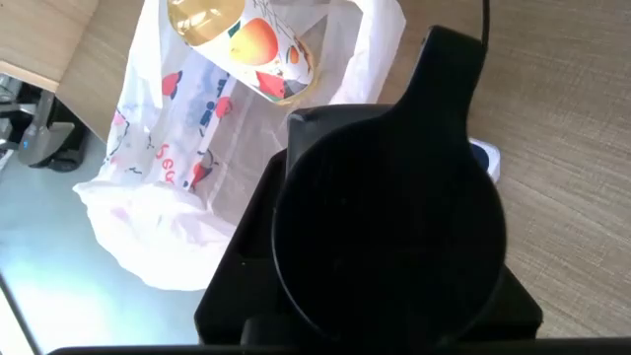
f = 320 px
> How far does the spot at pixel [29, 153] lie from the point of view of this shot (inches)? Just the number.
59.9
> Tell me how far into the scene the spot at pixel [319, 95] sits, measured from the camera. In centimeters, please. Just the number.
33.5
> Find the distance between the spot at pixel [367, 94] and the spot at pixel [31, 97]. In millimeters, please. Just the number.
1887
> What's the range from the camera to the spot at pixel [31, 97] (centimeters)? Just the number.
149.7
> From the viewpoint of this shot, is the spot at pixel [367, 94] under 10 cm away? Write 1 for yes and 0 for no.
0
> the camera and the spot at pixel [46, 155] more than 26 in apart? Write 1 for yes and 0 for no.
1
